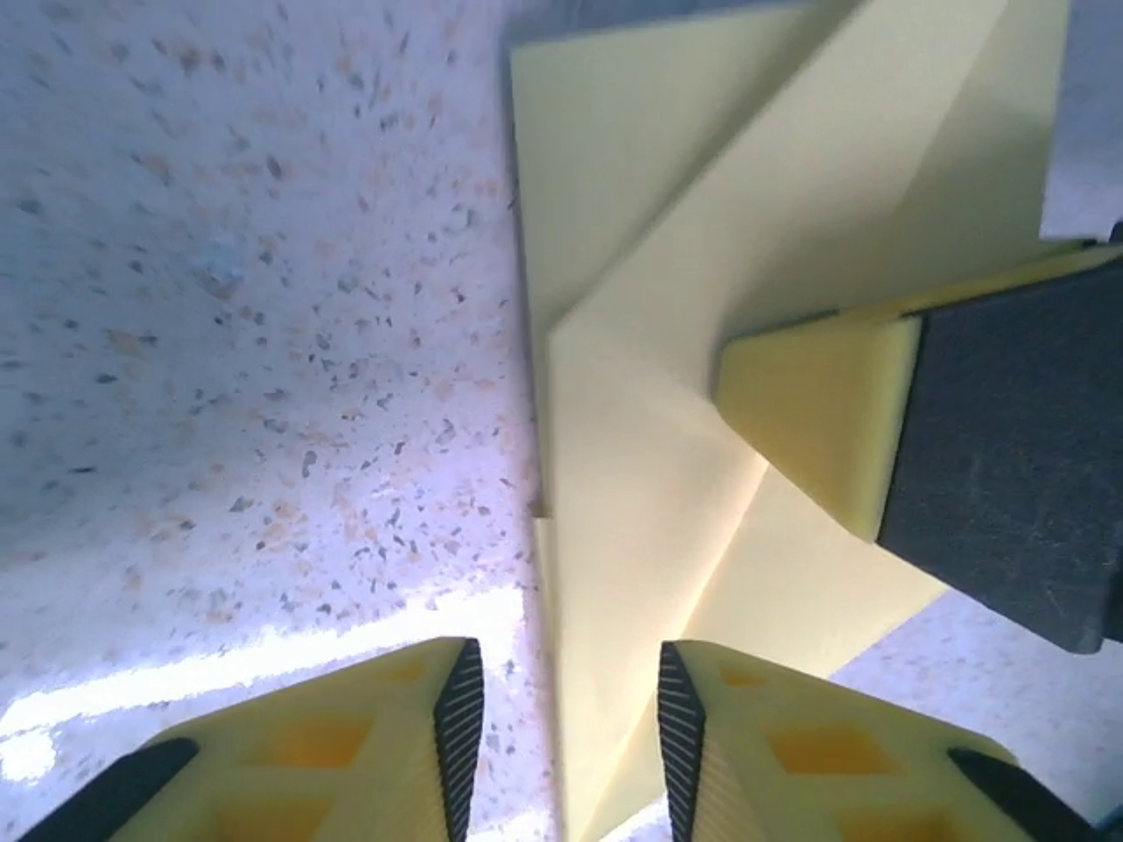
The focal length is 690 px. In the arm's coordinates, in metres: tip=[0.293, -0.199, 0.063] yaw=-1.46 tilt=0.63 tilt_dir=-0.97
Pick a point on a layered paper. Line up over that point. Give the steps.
Layered paper: at (685, 299)
Going straight down, the gripper lands at: (421, 541)
Gap right in the picture ≈ 0.047 m
Gap up in the picture ≈ 0.049 m
Picture right, in the arm's axes = (cos(yaw), sin(yaw)) = (cos(-1.46), sin(-1.46)) = (0.111, -0.994)
Picture up, in the arm's axes = (-sin(yaw), cos(yaw)) = (0.994, 0.111)
Move = gap right * picture right + gap up * picture up = 0.047 * (0.111, -0.994) + 0.049 * (0.994, 0.111) = (0.054, -0.041) m
New position = tip + move = (0.293, -0.199) + (0.054, -0.041) = (0.347, -0.240) m
Distance to move = sqrt(0.054^2 + (-0.041)^2) = 0.068 m
Lined up before the move (within 0.02 m)? 0.068 >= 0.02, so no
